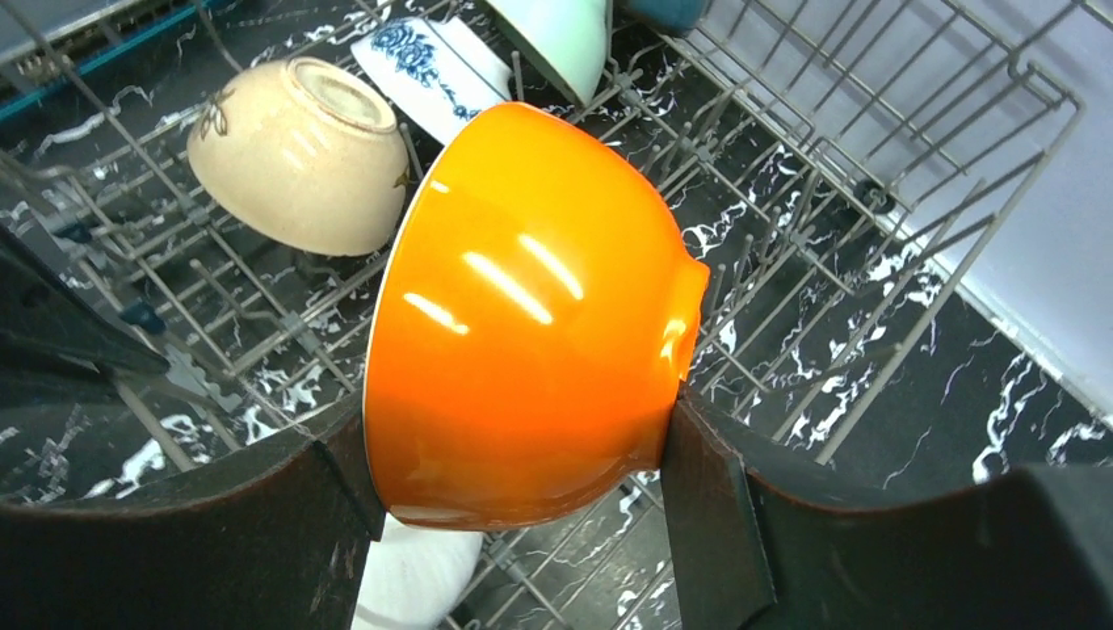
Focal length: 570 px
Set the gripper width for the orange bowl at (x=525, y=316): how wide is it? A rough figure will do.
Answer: 0.07 m.
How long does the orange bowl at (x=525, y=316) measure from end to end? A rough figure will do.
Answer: 0.10 m.
